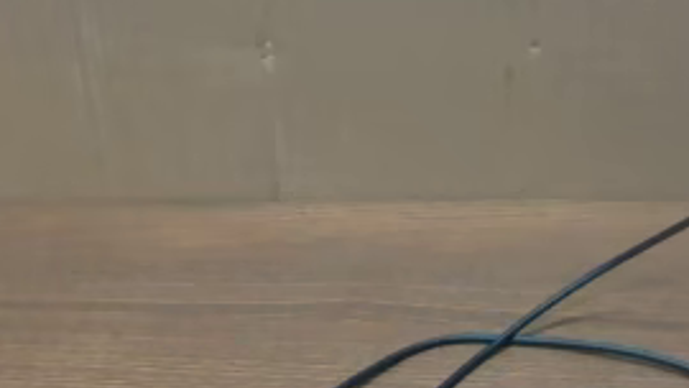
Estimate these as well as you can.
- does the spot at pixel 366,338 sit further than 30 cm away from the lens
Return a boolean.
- True
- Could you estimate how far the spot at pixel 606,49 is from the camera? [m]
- Approx. 0.584 m
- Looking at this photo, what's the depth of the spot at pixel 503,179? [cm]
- Approx. 63.0 cm
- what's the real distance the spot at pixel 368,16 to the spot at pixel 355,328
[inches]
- Approx. 9.4 in
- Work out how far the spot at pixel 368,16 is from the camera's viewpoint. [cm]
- Approx. 60.1 cm
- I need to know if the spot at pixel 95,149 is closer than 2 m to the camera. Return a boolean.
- True
